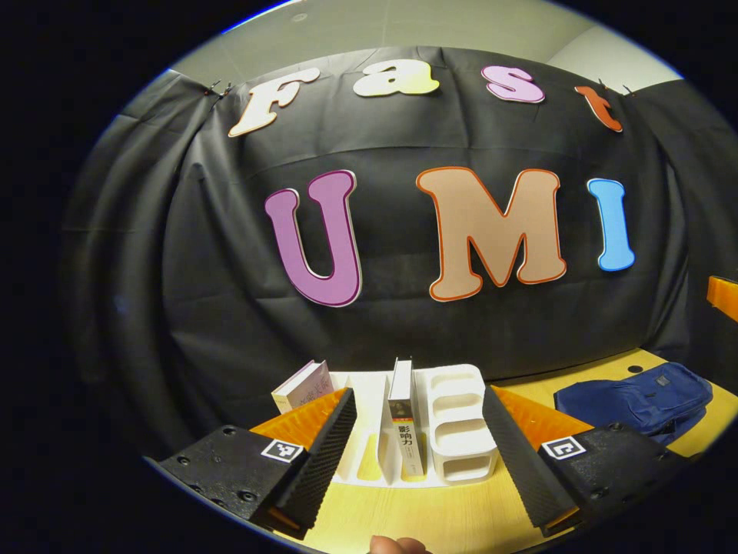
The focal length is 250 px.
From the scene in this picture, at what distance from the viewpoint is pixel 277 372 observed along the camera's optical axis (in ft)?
2.161

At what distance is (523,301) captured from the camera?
49.9 cm

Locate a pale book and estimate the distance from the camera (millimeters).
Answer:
[303, 386], 365 millimeters

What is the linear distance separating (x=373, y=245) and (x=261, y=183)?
38.7 centimetres

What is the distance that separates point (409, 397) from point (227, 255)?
63.5 centimetres

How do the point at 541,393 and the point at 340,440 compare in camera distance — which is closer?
the point at 340,440

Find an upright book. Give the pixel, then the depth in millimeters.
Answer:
(404,419), 277 millimeters

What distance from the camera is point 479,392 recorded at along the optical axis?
34.7 centimetres

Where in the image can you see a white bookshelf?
[456,419]

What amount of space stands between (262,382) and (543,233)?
2.968 ft

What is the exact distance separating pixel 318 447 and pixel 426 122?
674 mm

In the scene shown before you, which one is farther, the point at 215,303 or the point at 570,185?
the point at 215,303

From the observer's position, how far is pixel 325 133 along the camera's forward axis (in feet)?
1.783

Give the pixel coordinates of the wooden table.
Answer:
[418, 515]

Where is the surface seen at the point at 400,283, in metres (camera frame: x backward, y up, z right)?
(-0.547, -0.017, 0.069)

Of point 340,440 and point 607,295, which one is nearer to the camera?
point 340,440

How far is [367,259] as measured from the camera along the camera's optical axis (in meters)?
0.553

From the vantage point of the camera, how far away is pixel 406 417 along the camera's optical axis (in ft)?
0.907

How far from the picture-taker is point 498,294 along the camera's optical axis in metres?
0.507

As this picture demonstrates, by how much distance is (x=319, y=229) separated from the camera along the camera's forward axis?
569mm

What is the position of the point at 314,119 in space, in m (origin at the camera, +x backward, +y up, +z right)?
(-0.545, 0.490, -0.180)

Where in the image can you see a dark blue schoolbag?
(637,400)
